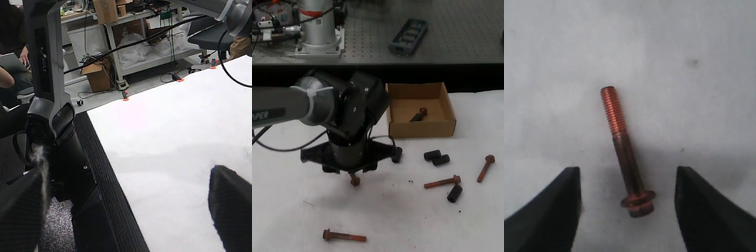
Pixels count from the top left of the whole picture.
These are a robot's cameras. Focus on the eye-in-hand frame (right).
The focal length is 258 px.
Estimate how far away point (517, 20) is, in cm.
15.4
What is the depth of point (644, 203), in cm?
14.6
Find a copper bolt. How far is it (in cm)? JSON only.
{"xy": [624, 149], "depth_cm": 15.2}
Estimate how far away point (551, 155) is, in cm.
15.6
